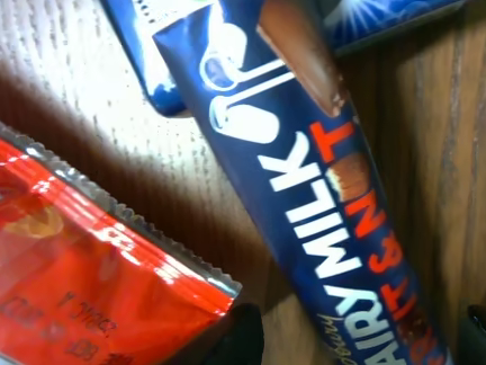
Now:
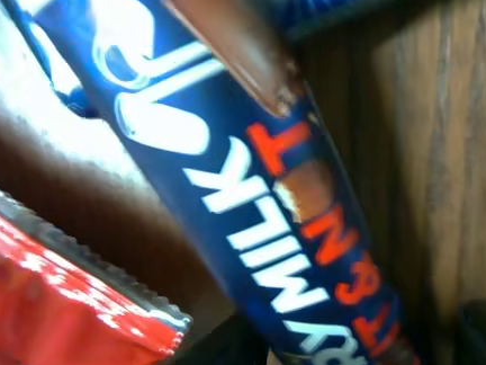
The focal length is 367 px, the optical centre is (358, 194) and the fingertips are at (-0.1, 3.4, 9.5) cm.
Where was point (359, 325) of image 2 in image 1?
[384, 291]
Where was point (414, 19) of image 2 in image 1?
[432, 43]
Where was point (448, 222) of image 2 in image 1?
[456, 214]
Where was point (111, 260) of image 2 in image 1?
[173, 237]
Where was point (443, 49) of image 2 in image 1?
[456, 67]
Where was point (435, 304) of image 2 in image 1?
[444, 284]
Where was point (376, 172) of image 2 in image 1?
[396, 170]
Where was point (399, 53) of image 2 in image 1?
[419, 70]
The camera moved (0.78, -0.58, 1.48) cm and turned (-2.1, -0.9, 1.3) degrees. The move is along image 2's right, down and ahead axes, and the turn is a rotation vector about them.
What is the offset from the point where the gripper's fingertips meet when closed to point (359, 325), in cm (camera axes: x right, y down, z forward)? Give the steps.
Match in image 1: (384, 291)
Lens distortion: small
Without the rotation = (384, 291) rotated by (2.1, 0.9, -1.3) degrees = (392, 276)
Shift in y = 276 - 325 = -49 px
Pixels from centre = 276 - 194 = 82 px
Depth = (focal length * move down - pixels from centre * move ahead) / shift = (367 * (-0.58) - 82 * 1.48) / (-49) = (-212.86 - 121.36) / (-49) = -334.22 / (-49) = 6.8 cm
Right of the camera = (x - centre x) * depth / focal length = (359 - 358) * 6.8 / 367 = 0.0 cm
Down from the camera = (y - centre y) * depth / focal length = (325 - 194) * 6.8 / 367 = 2.4 cm
From the fingertips = (right, down, depth) - fingertips = (0.0, 2.4, 6.8) - (-0.1, 3.4, 9.5) = (0.1, -1.0, -2.7) cm
Between the fingers? no
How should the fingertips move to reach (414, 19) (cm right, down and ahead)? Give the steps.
Match in image 1: (432, 43)
Lens distortion: small
Without the rotation = (432, 43) rotated by (2.1, 0.9, -1.3) degrees = (436, 25)
Shift in x = 436 - 414 = 22 px
Pixels from centre = 436 - 358 = 78 px
Depth = (focal length * move right - pixels from centre * move ahead) / shift = (367 * 0.78 - 78 * 1.48) / 22 = (286.26 - 115.44) / 22 = 170.82 / 22 = 7.8 cm
Right of the camera = (x - centre x) * depth / focal length = (414 - 358) * 7.8 / 367 = 1.2 cm
Down from the camera = (y - centre y) * depth / focal length = (19 - 194) * 7.8 / 367 = -3.7 cm
From the fingertips = (right, down, depth) - fingertips = (1.2, -3.7, 7.8) - (-0.1, 3.4, 9.5) = (1.3, -7.1, -1.7) cm
Between the fingers? no
